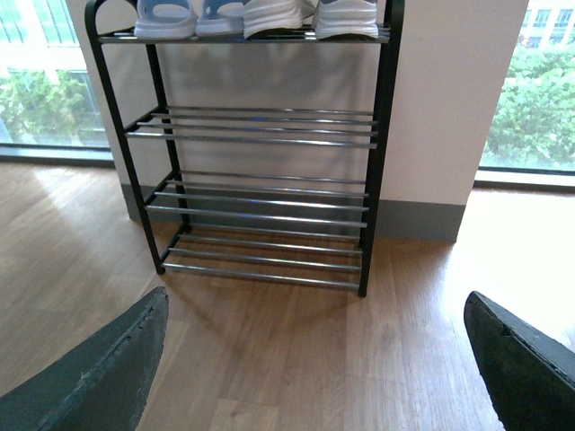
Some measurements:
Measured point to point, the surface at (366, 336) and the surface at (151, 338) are 708 mm apart.
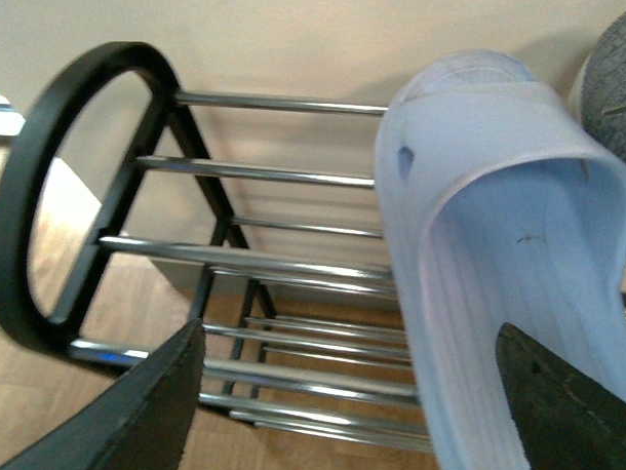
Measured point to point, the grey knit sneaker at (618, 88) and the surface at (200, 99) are 227 mm apart.
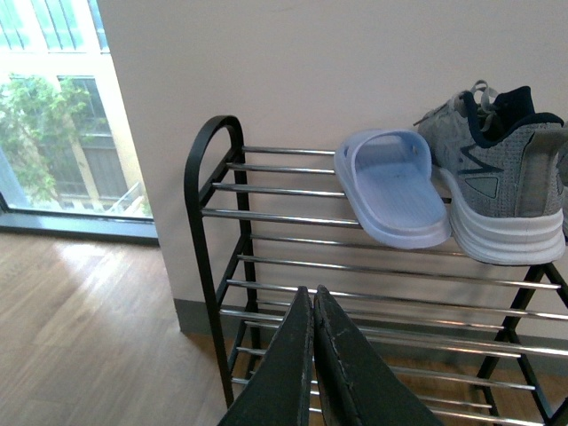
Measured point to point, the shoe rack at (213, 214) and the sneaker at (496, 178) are 265 mm apart.
